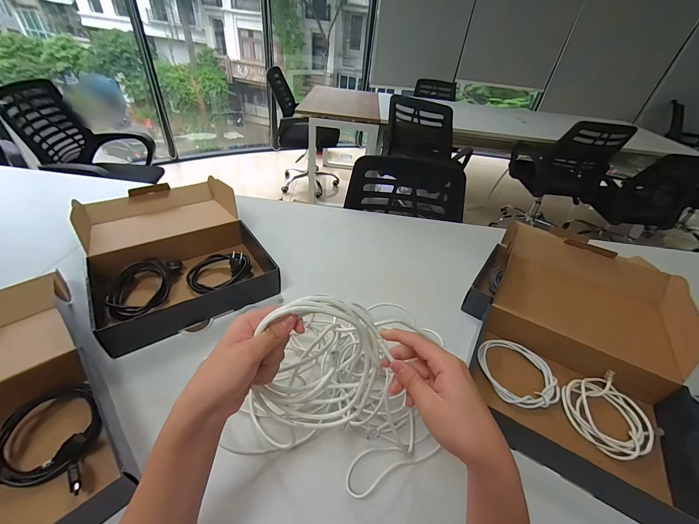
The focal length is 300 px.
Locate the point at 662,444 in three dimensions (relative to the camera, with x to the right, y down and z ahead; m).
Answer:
(0.536, 0.312, 0.512)

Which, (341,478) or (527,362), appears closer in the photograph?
(341,478)

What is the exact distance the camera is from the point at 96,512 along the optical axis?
0.383 metres

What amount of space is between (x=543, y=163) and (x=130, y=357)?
2.458 meters

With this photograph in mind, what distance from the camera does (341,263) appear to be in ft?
2.995

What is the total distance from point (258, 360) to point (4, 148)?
6.306ft

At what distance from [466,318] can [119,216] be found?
967 millimetres

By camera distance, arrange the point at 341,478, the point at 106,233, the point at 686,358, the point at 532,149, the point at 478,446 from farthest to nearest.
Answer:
the point at 532,149 → the point at 106,233 → the point at 686,358 → the point at 341,478 → the point at 478,446

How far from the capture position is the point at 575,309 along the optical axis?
66.6 centimetres

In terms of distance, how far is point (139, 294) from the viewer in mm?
684

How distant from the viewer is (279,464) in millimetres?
442

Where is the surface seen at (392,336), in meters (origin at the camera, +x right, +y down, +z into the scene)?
(0.047, 0.081, 0.324)

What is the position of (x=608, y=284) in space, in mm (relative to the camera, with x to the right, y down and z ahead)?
(605, 53, 698)

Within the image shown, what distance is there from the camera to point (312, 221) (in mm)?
1009

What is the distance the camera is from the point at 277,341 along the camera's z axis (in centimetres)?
29.9

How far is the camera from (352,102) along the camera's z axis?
230.3cm

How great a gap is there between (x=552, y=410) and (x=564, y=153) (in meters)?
2.046

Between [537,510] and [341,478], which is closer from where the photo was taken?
[341,478]

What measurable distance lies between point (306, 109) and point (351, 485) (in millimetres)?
2172

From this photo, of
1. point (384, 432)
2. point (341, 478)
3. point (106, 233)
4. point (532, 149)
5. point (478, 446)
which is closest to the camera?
point (478, 446)

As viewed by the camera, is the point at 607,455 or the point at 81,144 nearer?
the point at 607,455

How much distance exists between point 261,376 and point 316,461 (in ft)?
0.735

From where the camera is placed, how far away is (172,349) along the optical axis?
585 mm
